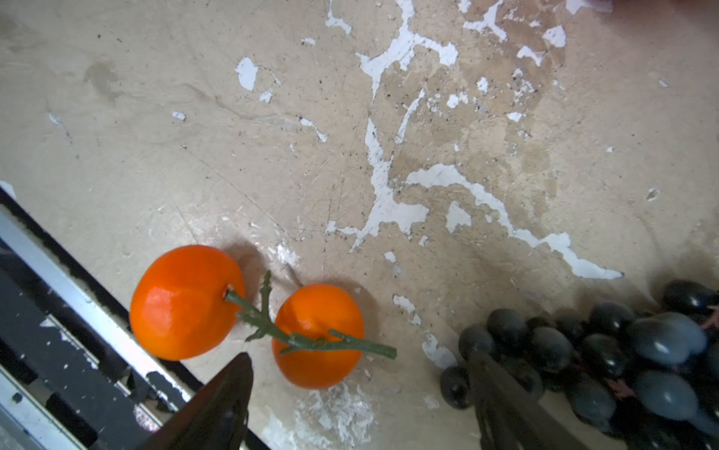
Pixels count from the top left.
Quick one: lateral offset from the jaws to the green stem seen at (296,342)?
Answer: left by 0.023m
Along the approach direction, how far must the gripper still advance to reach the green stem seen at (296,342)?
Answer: 0.007m
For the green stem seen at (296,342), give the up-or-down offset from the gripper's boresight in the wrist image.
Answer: up by 0.005m
